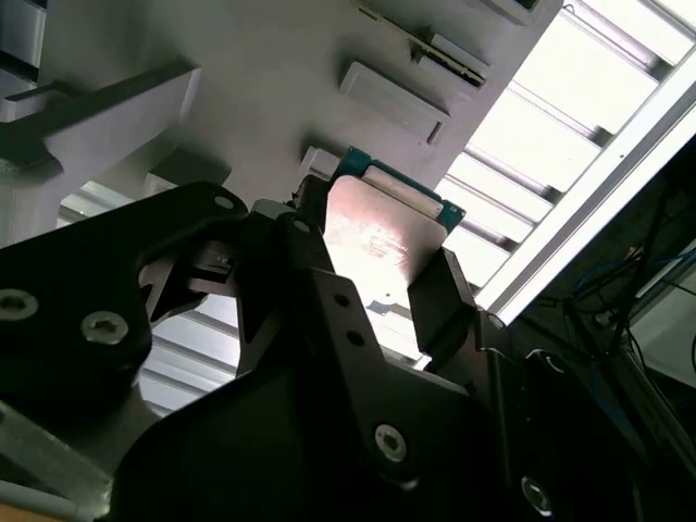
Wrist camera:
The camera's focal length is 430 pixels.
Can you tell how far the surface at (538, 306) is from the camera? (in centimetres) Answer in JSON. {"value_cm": 126.3}
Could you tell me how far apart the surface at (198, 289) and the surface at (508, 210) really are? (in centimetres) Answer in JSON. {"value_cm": 21.2}
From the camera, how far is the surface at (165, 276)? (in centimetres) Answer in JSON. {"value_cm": 9.4}
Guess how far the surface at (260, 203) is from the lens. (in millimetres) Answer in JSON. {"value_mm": 121}
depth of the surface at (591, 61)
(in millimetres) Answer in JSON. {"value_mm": 215}
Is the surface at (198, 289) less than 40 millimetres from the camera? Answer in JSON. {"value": false}
